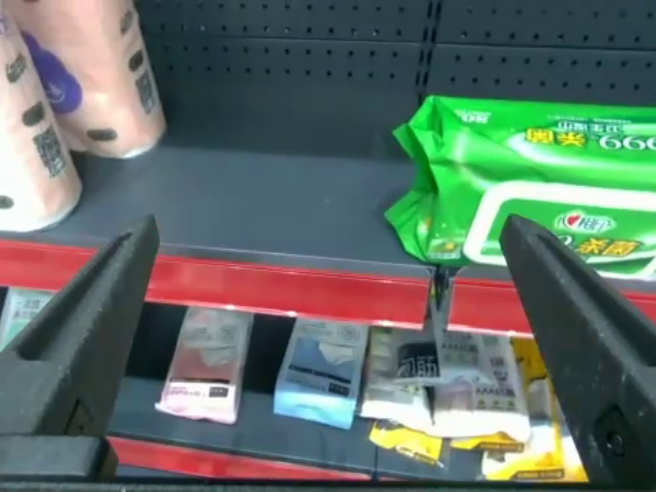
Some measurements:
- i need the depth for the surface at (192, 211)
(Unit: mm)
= 360
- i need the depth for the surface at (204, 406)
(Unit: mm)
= 646
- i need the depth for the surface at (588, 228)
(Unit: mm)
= 273
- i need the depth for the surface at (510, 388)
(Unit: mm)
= 664
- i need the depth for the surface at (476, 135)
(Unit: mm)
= 256
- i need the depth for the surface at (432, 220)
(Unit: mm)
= 298
